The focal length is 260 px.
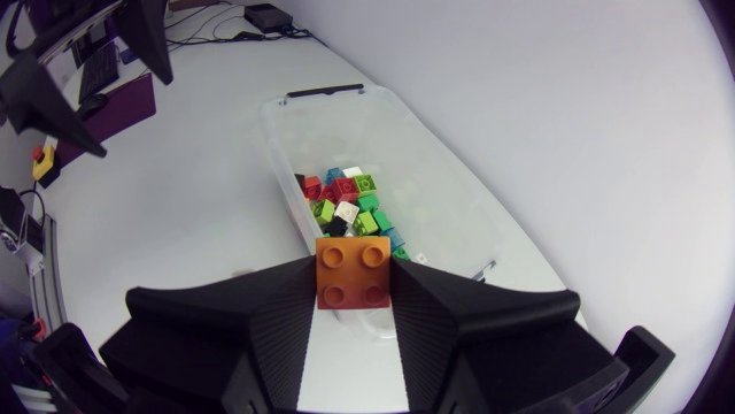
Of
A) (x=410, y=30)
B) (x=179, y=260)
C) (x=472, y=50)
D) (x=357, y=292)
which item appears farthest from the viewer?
(x=410, y=30)

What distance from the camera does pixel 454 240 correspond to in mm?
305

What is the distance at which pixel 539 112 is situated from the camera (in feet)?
1.289

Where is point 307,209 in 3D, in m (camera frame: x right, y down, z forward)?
(-0.041, 0.013, 0.213)

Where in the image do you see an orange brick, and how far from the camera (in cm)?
[353,271], 10.5 cm

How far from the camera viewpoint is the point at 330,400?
26.0cm

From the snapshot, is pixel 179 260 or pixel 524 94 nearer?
pixel 179 260

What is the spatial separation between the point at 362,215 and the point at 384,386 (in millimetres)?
257

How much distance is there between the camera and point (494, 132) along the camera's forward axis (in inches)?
19.54

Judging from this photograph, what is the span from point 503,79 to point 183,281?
25.77 inches

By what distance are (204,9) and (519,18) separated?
1.323 meters

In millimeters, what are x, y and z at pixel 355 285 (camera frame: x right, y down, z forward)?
(-1, 38, 104)

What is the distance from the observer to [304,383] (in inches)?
10.53

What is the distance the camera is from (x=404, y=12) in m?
0.511

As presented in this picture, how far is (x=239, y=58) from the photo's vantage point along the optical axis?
643mm

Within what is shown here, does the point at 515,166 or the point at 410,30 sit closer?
the point at 515,166

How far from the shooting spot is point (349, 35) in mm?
683

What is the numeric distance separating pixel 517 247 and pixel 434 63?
17.68 inches
